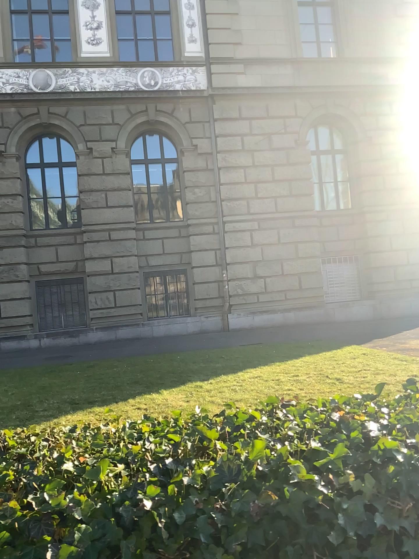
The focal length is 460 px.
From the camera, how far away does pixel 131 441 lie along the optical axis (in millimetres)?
1583

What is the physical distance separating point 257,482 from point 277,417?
48 cm

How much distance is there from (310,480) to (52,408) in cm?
399

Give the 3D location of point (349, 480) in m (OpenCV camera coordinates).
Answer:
(0.40, 0.59, 1.32)

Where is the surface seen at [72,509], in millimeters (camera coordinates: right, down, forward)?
(-367, 632, 1247)

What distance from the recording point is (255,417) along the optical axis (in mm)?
1789

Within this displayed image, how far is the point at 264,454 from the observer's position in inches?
56.2

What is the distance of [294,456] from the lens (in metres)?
1.44

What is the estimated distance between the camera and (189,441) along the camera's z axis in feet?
5.15

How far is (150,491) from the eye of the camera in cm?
126

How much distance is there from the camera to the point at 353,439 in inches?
60.6

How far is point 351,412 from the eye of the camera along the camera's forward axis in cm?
165

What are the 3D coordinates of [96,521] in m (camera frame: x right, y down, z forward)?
(-0.28, 0.63, 1.17)

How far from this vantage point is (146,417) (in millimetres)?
1834
